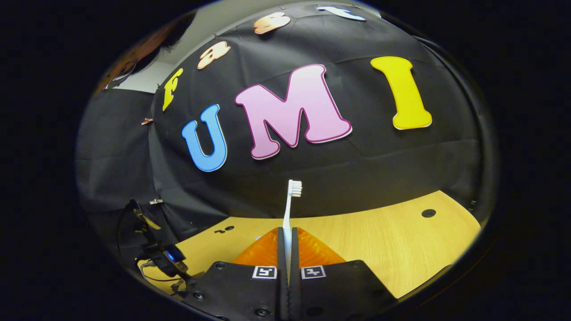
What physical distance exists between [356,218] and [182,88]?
1131 mm

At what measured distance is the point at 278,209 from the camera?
1.940ft

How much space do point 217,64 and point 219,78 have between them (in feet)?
0.377

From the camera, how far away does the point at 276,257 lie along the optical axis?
82 mm

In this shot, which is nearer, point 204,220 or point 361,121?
point 361,121

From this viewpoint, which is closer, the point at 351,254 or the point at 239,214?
the point at 351,254

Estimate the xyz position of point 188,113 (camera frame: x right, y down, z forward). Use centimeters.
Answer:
(-51.1, -29.9, 57.2)

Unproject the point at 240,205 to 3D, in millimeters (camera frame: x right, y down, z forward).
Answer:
(-235, 238, 679)

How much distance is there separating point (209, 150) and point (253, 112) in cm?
29.5

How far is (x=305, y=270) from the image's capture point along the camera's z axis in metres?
0.063

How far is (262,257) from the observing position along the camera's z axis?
82mm

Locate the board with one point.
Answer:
(428, 212)

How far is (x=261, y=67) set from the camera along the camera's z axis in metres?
0.420

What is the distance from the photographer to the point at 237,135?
0.519 metres

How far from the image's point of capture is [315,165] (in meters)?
0.456

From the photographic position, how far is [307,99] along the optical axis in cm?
39.7

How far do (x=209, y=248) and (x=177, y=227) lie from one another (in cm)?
53.9

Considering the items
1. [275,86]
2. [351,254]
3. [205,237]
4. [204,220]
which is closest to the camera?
[351,254]
